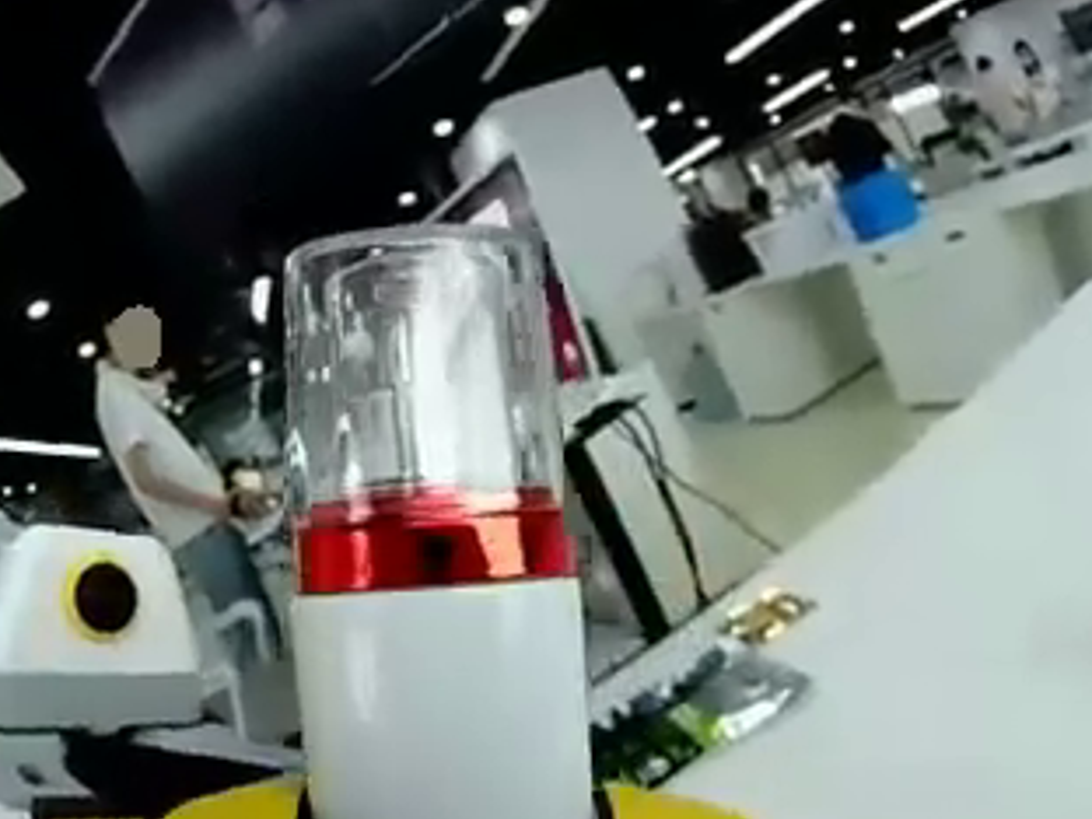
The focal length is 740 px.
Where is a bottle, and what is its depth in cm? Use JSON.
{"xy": [432, 659], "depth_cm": 8.6}
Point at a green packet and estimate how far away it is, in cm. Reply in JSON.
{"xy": [715, 698], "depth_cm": 44.6}
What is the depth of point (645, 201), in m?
4.594
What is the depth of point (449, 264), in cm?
9.4
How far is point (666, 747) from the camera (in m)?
0.422
